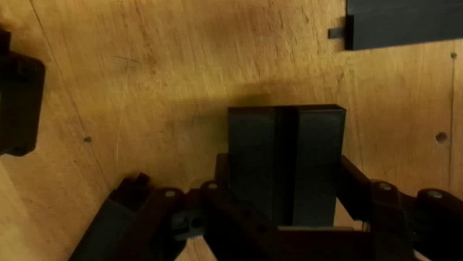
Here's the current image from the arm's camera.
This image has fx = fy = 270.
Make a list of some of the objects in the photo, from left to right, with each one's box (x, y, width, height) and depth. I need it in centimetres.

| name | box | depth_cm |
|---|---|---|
| black plastic part | [0, 31, 45, 125] | 19.1 |
| black plastic part | [229, 105, 116, 122] | 16.6 |
| black plastic part | [328, 28, 17, 11] | 20.0 |

